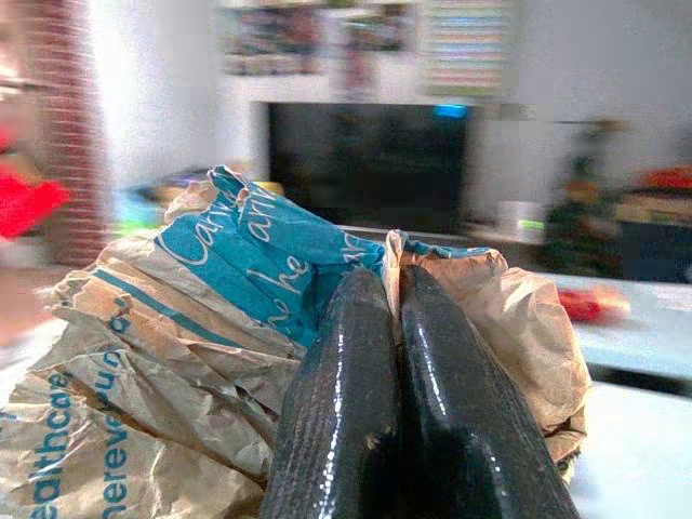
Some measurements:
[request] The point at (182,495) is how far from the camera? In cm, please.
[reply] 8.4 centimetres.
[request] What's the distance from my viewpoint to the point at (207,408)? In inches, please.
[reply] 3.7 inches.
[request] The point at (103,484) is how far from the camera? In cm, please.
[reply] 8.6 centimetres.
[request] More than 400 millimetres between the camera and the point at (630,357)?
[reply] Yes.
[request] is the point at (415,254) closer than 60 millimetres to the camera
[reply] No.
